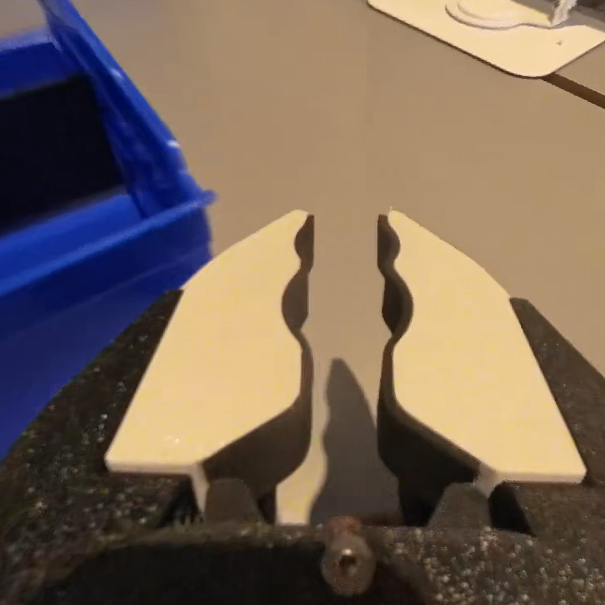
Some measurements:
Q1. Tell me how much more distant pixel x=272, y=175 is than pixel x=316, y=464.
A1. 10.4cm

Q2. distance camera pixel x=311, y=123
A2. 34.3cm

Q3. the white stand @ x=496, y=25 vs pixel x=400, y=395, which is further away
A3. The white stand @ x=496, y=25

